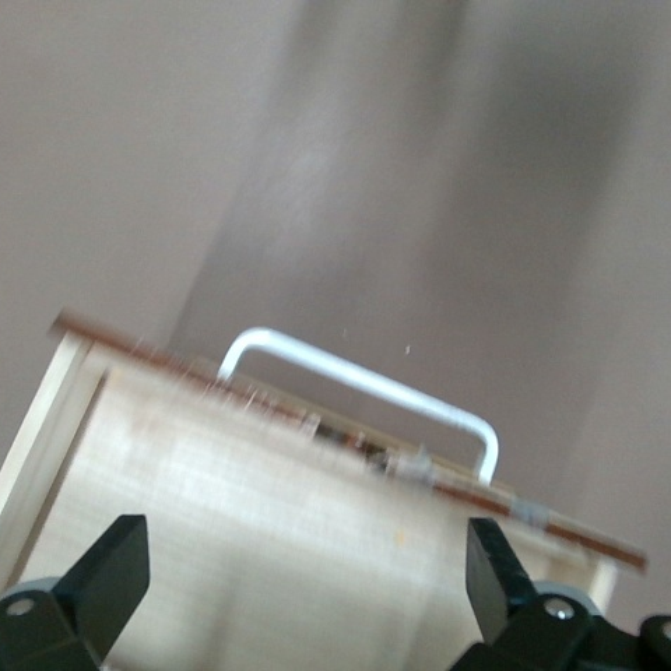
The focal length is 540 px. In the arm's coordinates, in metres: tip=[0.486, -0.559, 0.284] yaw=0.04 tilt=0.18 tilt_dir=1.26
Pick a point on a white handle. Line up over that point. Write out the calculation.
White handle: at (413, 397)
Going straight down, the gripper lands at: (308, 465)
Gap right in the image ~ 0.089 m
Gap up in the image ~ 0.036 m
Image right, in the arm's axes = (cos(yaw), sin(yaw)) = (cos(0.04), sin(0.04)) = (0.999, 0.040)
Image up, in the arm's axes = (-sin(yaw), cos(yaw)) = (-0.040, 0.999)
Move = gap right * image right + gap up * image up = 0.089 * (0.999, 0.040) + 0.036 * (-0.040, 0.999) = (0.087, 0.040) m
New position = tip + move = (0.486, -0.559) + (0.087, 0.040) = (0.573, -0.519) m
Length of the move = sqrt(0.087**2 + 0.040**2) = 0.096 m
Lined up before the move (within 0.02 m)? 0.096 >= 0.02, so no
